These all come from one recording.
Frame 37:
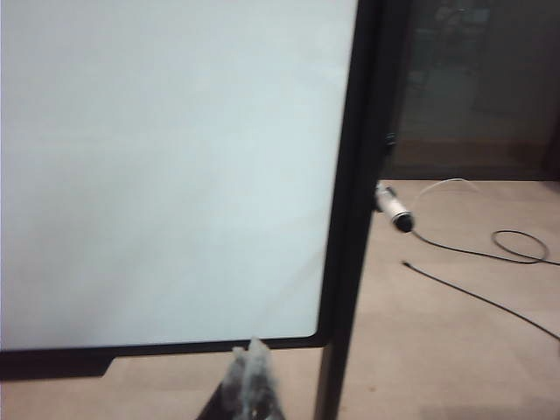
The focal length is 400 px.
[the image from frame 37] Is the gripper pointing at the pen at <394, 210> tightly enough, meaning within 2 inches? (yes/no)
no
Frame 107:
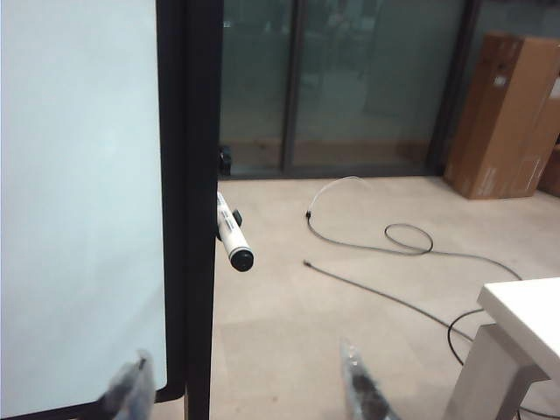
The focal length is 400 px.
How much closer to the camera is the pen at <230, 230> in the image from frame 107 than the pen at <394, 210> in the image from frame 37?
1.7 inches
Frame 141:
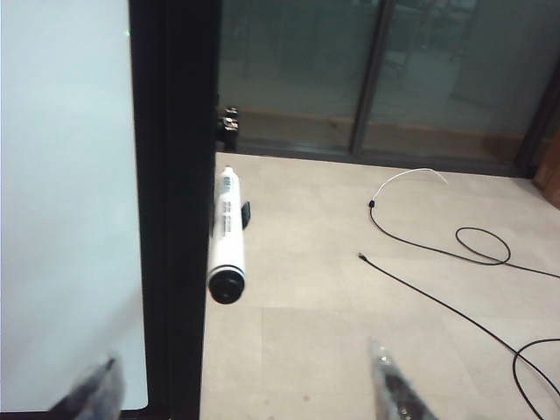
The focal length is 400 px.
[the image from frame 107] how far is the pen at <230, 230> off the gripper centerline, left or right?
left by 1.3 inches
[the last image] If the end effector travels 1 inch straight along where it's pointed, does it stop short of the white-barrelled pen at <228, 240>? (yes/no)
yes
